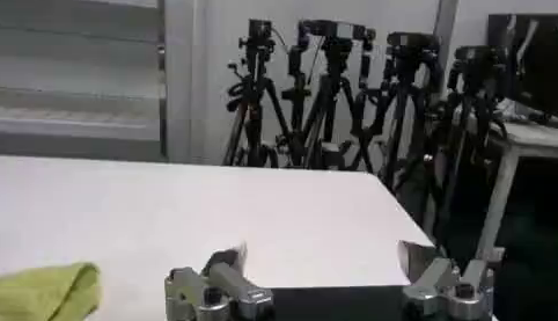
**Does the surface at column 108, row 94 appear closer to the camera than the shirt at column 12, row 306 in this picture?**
nope

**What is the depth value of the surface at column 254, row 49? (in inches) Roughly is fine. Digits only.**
47

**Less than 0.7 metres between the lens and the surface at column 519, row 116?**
nope

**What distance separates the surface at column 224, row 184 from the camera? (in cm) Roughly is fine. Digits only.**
65

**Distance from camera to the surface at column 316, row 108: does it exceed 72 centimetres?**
yep

